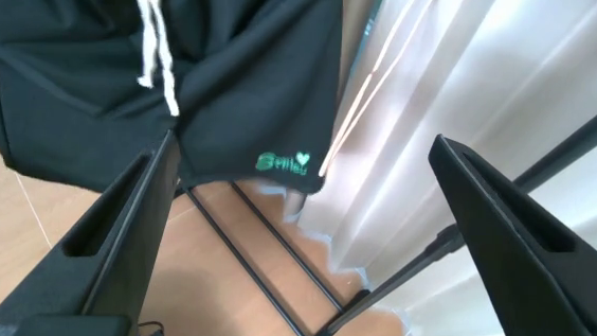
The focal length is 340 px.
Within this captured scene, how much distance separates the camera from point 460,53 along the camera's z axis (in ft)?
1.74

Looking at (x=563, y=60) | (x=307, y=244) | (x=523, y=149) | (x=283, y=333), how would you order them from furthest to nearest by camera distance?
(x=307, y=244) → (x=283, y=333) → (x=523, y=149) → (x=563, y=60)

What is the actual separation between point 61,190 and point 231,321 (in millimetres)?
824

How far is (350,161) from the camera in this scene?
943 millimetres

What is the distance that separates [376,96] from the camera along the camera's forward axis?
2.437ft

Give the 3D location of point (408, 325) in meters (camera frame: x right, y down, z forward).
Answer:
(0.381, 0.552, 1.218)

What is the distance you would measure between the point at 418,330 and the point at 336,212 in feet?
1.53

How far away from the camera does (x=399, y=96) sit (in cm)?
72.7

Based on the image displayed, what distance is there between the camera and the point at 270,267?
4.169 feet

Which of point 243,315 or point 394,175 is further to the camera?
point 243,315

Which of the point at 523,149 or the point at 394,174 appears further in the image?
the point at 394,174

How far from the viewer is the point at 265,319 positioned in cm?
116.8

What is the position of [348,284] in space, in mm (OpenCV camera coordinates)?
(184, 435, 1290)

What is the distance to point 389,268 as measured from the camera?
108.5cm

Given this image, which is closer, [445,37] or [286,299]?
[445,37]

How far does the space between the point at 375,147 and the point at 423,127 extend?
0.22m

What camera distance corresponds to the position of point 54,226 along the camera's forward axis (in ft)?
3.93

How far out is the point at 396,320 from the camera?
124.9 centimetres

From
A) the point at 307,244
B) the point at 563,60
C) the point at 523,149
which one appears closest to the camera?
the point at 563,60

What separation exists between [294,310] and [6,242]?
3.405 ft

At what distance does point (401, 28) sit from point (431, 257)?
38.9cm

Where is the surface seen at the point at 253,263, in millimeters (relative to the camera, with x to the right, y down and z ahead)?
(-170, 354, 1266)

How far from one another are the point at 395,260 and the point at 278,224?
506 mm
